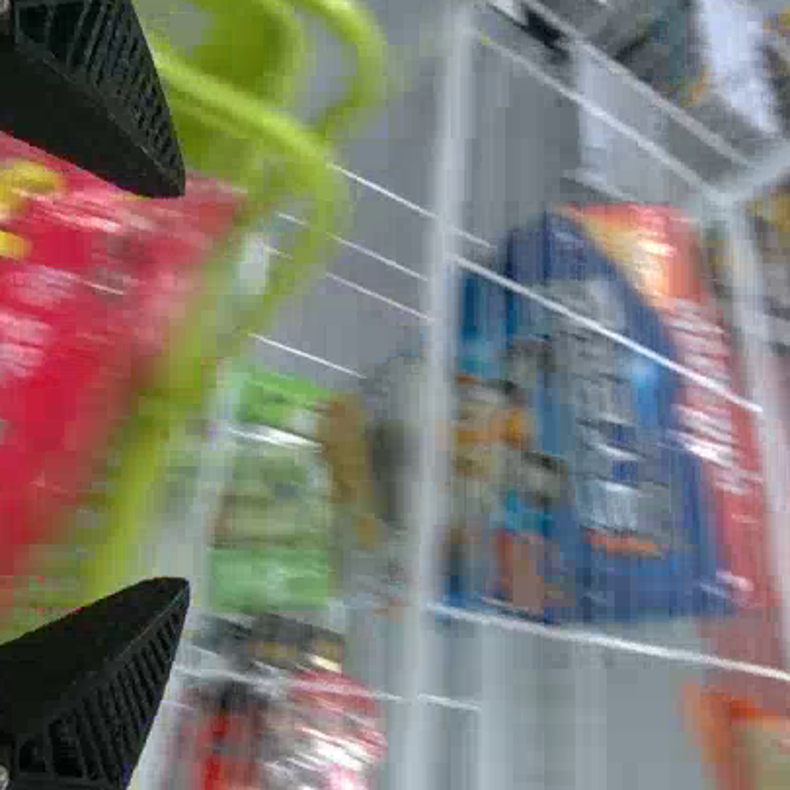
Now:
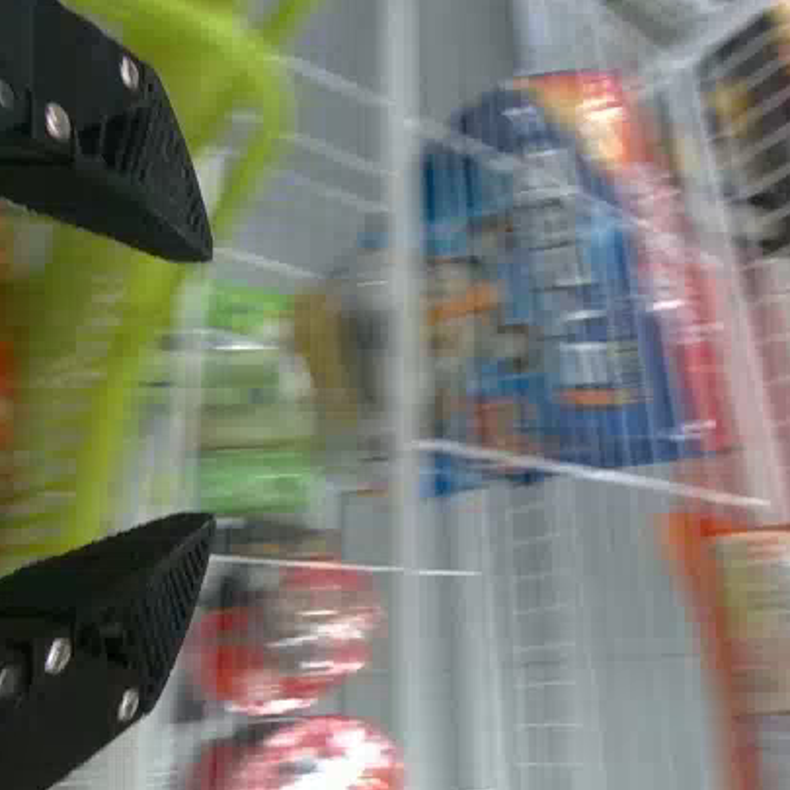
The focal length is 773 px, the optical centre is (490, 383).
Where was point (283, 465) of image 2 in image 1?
[302, 561]
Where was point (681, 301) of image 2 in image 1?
[720, 448]
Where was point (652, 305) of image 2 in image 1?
[689, 450]
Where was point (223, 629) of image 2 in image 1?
[217, 737]
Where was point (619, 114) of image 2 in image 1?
[667, 250]
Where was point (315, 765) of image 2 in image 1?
out of view
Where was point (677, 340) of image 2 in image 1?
[715, 485]
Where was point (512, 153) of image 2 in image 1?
[556, 280]
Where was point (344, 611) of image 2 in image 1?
[345, 736]
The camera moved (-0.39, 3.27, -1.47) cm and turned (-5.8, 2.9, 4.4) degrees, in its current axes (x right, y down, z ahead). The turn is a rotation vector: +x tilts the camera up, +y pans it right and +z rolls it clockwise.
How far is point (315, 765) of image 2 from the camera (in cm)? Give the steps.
Match in image 1: out of view, so can't triangulate
Depth ~ 56.2 cm
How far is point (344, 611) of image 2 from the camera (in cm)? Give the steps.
Match in image 1: (345, 736)
Lens distortion: small
Without the rotation = (345, 736) rotated by (5.8, -2.9, -4.4) degrees = (335, 659)
Parallax in y = 659 - 611 = 48 px
Pixels from centre = 659 - 383 = 276 px
Depth = (focal length * move down - pixels from centre * move ahead) / parallax = (773 * 3.27 - 276 * (-1.47)) / 48 = (2527.71 - (-405.72)) / 48 = 2933.43 / 48 = 61.1 cm
